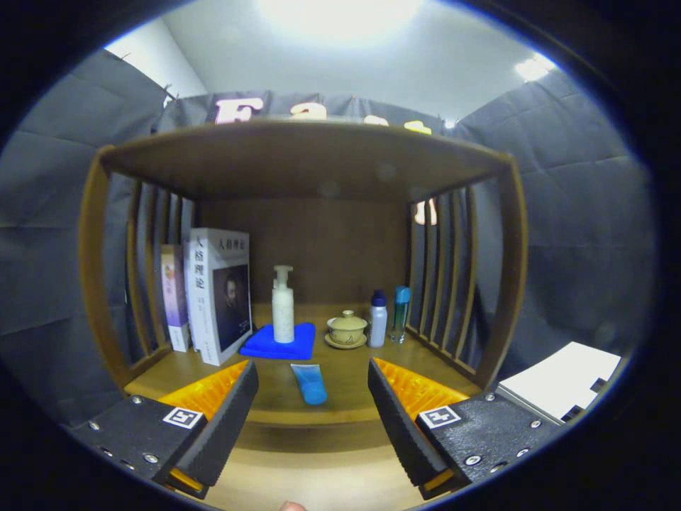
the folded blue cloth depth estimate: 38.5 cm
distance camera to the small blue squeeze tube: 27.2 cm
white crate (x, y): not visible
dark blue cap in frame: yes
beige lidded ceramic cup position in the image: (346, 328)
